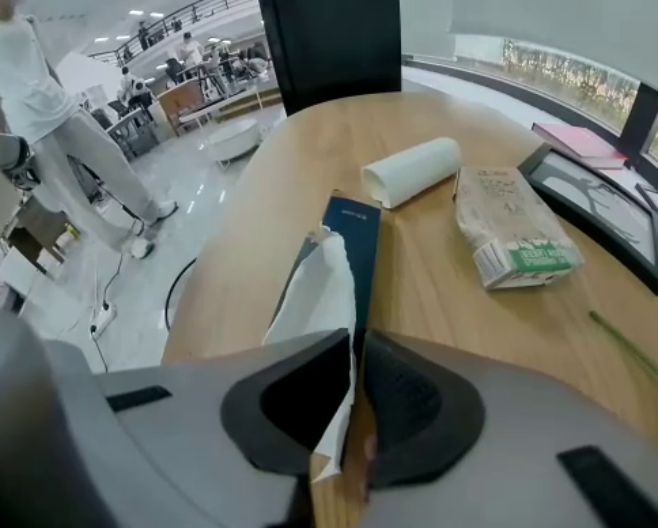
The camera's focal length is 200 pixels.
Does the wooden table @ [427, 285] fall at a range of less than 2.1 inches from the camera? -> no
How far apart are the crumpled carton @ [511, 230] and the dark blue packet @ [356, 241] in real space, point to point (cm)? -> around 10.0 centimeters
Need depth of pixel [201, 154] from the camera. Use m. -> around 1.752 meters
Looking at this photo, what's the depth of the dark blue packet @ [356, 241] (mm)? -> around 133 millimeters
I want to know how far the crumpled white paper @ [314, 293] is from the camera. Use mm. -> around 126 millimeters
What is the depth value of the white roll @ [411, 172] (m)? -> around 0.157 meters
